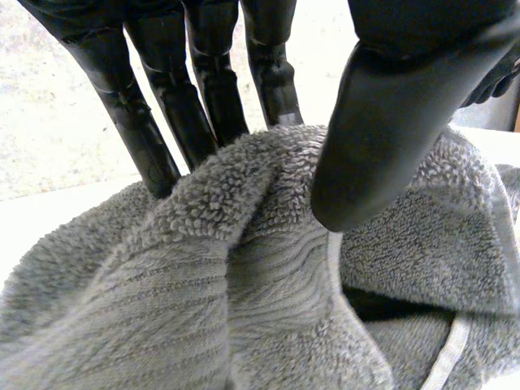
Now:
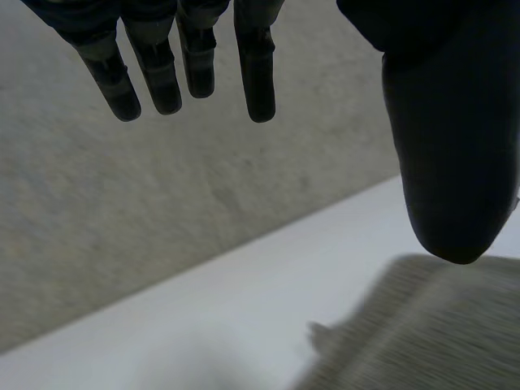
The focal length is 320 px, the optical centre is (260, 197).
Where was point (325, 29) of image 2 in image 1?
out of view
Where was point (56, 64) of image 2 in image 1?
out of view
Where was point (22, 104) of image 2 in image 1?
out of view
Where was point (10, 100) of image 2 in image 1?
out of view
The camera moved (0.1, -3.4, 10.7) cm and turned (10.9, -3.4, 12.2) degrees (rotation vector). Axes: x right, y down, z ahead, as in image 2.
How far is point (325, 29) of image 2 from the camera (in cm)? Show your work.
In image 1: out of view, so can't triangulate
Estimated depth ≈ 70.6 cm
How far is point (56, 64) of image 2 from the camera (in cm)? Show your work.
In image 1: out of view, so can't triangulate
Estimated depth ≈ 49.0 cm
